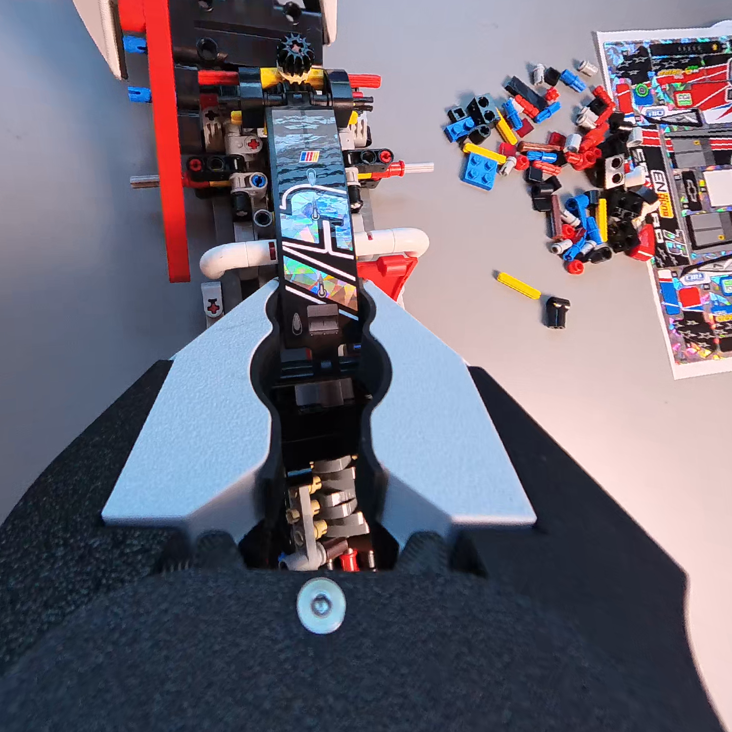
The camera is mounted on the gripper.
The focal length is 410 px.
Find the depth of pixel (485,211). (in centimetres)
21.3 cm.
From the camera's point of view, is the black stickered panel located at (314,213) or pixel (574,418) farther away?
Pixel (574,418).
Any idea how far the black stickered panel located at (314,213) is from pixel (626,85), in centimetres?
23.6 cm.
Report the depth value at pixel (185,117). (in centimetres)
13.1 cm.
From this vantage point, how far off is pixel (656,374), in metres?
0.236 m.
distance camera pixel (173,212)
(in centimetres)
13.6 cm.
